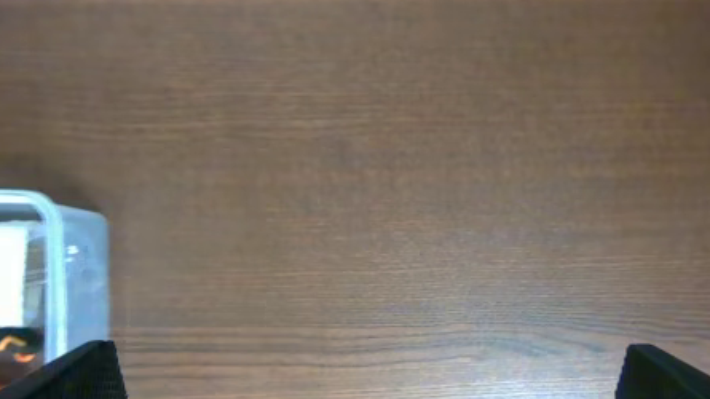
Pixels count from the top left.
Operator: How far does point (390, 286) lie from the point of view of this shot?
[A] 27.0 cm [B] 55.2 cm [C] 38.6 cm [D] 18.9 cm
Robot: C
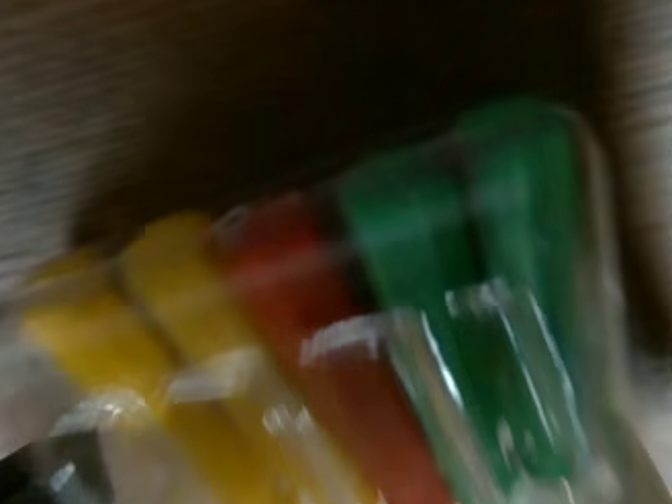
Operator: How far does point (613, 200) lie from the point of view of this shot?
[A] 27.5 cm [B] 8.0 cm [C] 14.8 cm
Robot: B
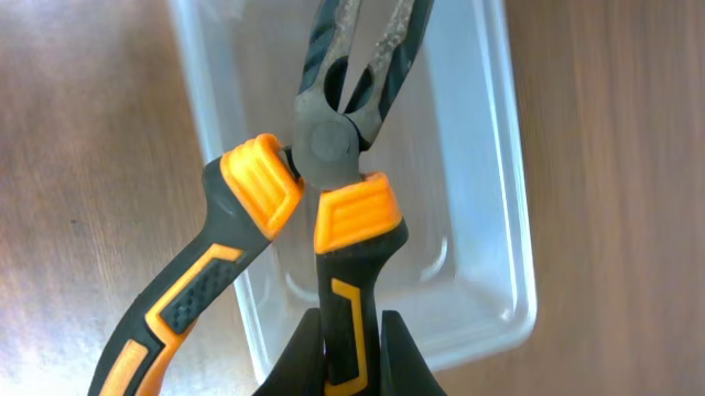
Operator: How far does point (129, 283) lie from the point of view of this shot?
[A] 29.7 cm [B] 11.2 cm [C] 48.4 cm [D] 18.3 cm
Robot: A
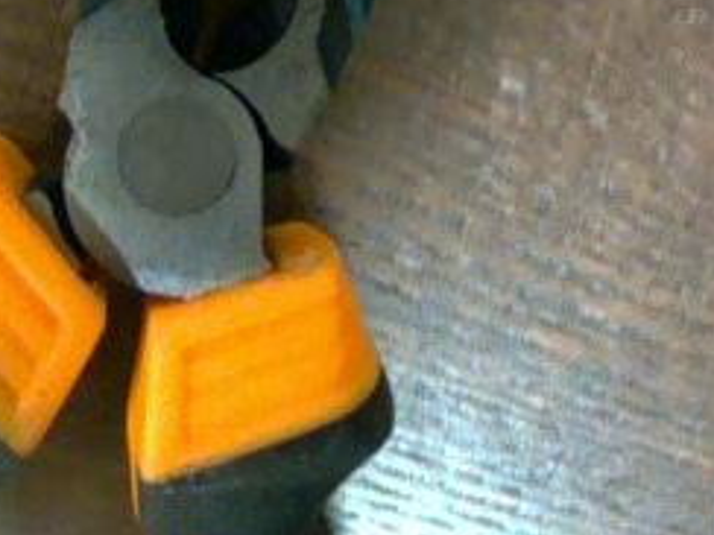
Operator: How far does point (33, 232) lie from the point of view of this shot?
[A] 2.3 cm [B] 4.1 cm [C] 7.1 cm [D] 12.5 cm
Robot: C
